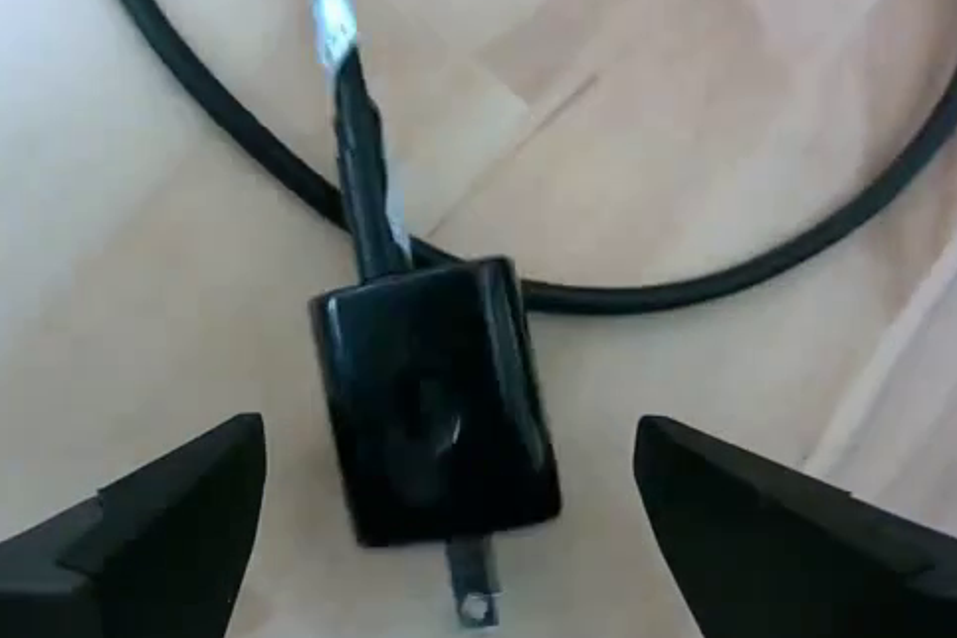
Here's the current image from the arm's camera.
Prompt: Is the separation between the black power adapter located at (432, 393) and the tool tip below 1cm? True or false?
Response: false

